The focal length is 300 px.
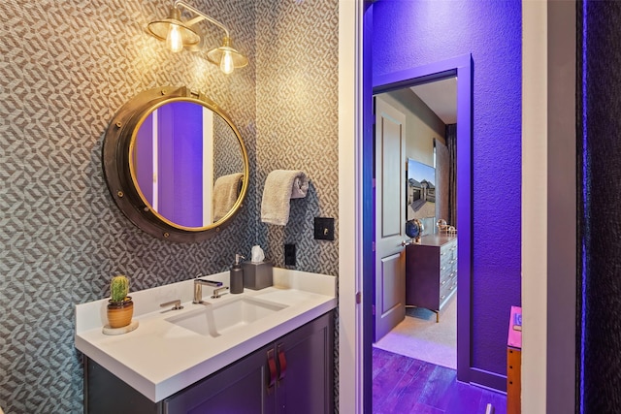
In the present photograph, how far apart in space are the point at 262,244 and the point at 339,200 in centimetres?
57

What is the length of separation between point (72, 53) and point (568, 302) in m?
1.47

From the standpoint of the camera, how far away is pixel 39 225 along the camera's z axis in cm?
98

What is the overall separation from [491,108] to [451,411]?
78.3 inches

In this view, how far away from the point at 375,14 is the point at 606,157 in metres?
2.65

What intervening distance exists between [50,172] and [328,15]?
135cm

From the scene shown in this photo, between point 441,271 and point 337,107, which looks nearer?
point 337,107

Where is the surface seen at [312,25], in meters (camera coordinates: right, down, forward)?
(0.01, -0.92, 1.54)

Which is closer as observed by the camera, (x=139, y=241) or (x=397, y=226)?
(x=139, y=241)

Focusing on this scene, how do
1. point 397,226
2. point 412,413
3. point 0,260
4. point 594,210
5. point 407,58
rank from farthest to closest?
1. point 397,226
2. point 407,58
3. point 412,413
4. point 0,260
5. point 594,210

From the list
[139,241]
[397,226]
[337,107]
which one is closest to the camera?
[139,241]

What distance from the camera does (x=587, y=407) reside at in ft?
1.23

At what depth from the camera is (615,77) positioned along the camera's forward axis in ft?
0.99

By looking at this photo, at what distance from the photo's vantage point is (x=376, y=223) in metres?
2.73

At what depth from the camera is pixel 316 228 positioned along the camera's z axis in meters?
1.52

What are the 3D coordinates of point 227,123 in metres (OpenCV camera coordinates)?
(-0.42, -0.43, 1.55)

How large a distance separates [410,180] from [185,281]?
9.47 feet

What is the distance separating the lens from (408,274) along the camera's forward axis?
3395mm

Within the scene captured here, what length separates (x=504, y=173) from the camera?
2045 millimetres

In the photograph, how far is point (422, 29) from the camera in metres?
2.30

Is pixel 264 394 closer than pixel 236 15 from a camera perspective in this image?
Yes

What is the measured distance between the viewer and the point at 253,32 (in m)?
1.74

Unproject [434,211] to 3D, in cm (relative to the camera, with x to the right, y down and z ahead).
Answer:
(191, 7, 471)
